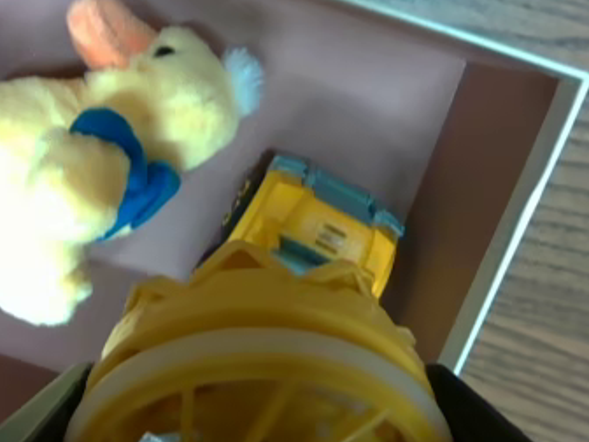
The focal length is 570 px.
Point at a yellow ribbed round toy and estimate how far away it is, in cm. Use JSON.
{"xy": [256, 407], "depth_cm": 6.9}
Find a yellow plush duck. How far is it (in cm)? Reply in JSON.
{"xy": [39, 162], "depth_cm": 14.9}
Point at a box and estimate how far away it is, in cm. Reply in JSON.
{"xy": [425, 109], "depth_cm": 22.4}
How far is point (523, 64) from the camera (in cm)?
13.9
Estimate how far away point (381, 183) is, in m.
0.23
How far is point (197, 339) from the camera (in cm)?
7.0
